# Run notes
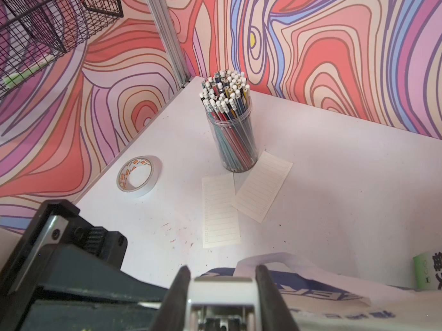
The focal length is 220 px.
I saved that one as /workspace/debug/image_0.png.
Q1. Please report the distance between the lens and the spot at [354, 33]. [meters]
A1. 0.392 meters

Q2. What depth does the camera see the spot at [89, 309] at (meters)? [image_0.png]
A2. 0.111 meters

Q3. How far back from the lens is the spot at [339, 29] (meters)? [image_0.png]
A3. 0.401 meters

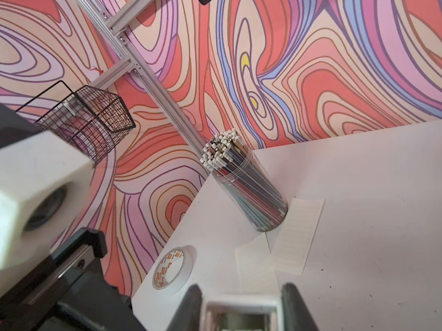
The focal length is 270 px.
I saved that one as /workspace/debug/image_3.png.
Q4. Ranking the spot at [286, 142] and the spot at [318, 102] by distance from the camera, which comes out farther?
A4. The spot at [286, 142]

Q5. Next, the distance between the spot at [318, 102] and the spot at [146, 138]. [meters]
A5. 0.473 meters

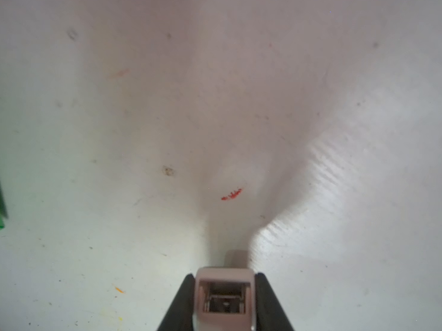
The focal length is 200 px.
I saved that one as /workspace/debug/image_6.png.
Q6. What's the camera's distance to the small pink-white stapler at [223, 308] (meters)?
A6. 0.074 meters

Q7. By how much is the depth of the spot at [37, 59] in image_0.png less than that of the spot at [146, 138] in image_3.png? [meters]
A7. 0.371 meters

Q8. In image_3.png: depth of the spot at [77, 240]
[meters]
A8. 0.173 meters

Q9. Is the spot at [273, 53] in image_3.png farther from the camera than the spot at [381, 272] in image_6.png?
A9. Yes

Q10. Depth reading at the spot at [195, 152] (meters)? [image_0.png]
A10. 0.531 meters

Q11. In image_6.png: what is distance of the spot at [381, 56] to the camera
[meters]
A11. 0.072 meters

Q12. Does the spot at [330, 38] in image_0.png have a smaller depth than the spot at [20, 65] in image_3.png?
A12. Yes

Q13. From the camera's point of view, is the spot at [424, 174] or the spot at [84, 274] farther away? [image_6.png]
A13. The spot at [84, 274]

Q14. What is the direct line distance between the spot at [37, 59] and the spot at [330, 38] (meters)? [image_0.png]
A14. 0.579 meters

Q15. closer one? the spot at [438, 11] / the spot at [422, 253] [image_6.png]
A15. The spot at [438, 11]

